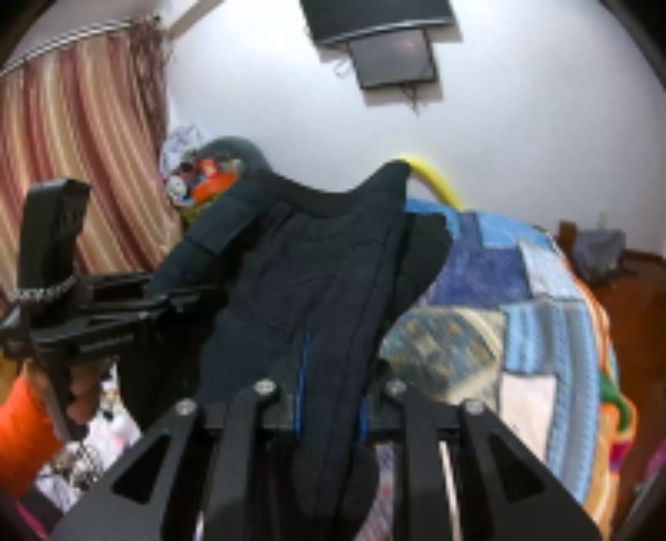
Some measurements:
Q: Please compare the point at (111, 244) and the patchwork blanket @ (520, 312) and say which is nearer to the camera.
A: the patchwork blanket @ (520, 312)
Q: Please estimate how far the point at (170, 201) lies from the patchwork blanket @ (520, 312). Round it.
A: around 1.91m
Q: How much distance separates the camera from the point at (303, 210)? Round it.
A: around 0.22m
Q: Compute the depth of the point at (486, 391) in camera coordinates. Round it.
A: around 0.26m
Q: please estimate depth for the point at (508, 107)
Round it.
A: around 0.81m
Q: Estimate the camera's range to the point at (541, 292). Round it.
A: around 0.32m
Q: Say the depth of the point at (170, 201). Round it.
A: around 1.50m
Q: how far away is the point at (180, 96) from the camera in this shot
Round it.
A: around 1.42m
